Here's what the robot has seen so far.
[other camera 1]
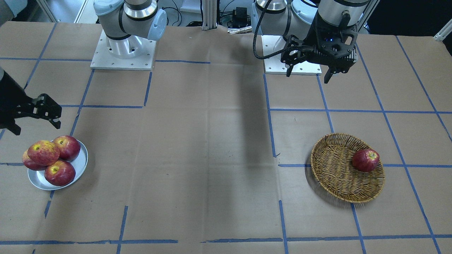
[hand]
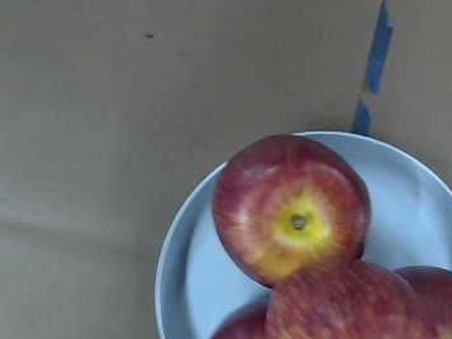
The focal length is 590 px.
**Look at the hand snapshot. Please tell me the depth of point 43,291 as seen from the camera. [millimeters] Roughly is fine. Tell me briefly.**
The camera is 359 millimetres from point 43,291.

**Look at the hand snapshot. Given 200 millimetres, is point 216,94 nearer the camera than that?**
No

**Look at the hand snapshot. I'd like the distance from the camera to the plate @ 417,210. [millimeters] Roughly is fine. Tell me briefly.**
It's 333 millimetres away.

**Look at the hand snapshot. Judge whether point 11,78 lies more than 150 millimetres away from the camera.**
Yes

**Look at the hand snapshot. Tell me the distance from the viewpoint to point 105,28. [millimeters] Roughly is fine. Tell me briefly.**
Somewhere near 354 millimetres.

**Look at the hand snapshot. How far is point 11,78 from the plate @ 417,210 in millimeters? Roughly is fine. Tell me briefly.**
It comes to 249 millimetres.

